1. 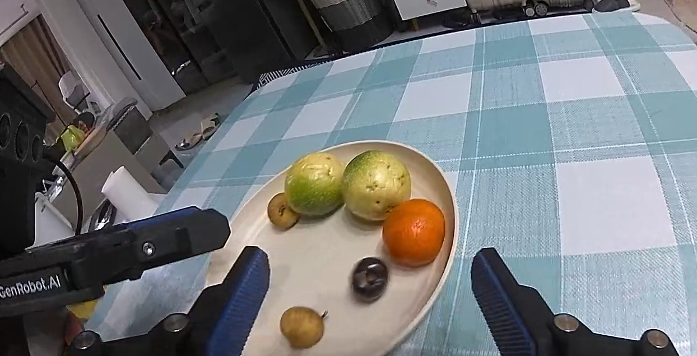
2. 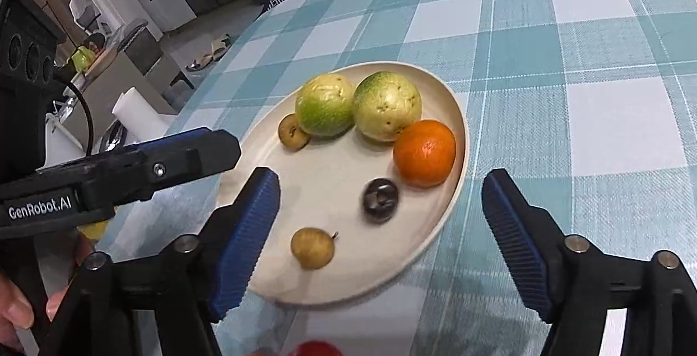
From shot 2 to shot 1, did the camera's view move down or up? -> up
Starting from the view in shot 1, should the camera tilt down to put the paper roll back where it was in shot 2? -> yes
